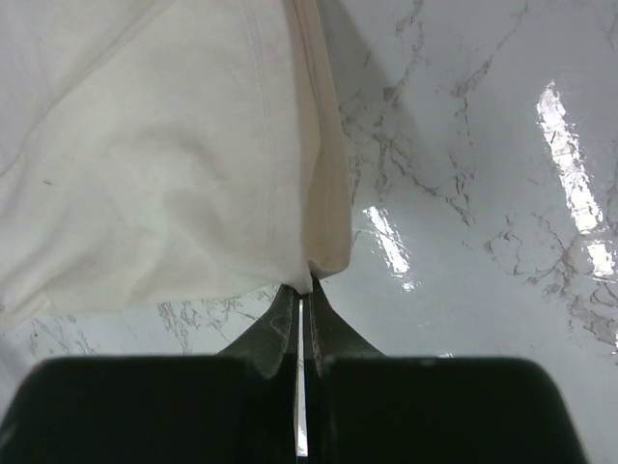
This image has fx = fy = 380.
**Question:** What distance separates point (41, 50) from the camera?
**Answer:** 8.7in

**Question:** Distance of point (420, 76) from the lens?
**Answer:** 5.8in

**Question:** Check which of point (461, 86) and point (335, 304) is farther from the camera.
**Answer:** point (335, 304)

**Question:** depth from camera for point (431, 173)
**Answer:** 6.3in

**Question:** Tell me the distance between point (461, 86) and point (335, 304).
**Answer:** 5.0in

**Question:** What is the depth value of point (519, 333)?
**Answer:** 6.9in

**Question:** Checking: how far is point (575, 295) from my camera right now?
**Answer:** 6.2in

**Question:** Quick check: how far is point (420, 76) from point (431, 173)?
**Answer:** 1.5in

